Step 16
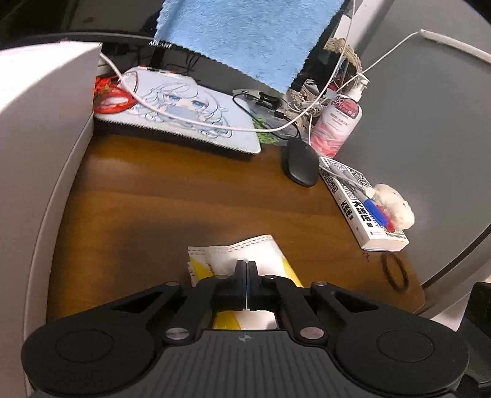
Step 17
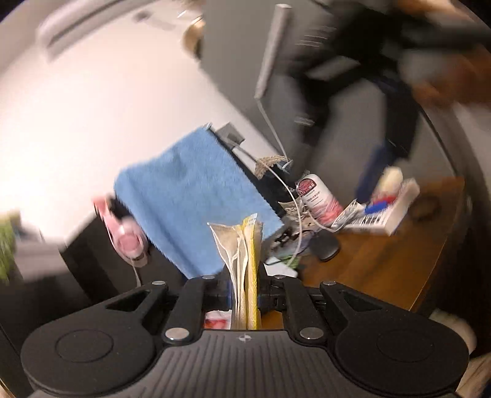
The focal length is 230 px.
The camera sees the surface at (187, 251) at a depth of fifty-seven centimetres.
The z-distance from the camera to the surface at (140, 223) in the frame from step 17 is fifty-two centimetres.
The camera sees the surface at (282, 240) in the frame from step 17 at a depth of sixty-five centimetres.
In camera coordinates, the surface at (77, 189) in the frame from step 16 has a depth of sixteen centimetres.
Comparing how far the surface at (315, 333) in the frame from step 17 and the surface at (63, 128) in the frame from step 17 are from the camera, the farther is the surface at (63, 128) in the frame from step 17.
